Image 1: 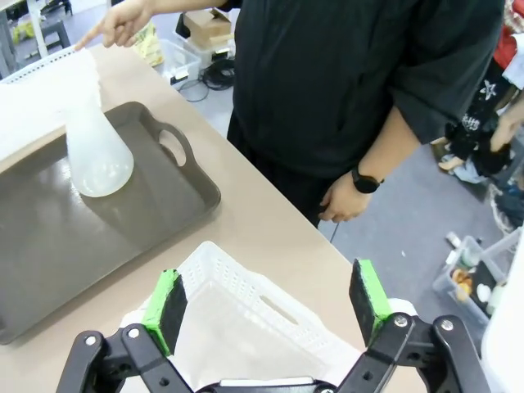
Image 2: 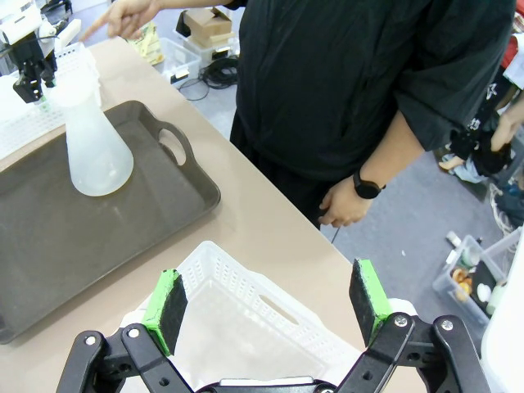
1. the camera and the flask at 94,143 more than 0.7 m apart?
No
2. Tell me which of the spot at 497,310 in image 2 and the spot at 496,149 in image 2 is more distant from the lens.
spot at 496,149 in image 2
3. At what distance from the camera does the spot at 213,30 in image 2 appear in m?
1.907
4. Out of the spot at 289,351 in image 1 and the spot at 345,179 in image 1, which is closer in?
spot at 289,351 in image 1
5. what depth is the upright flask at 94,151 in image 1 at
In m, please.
0.347
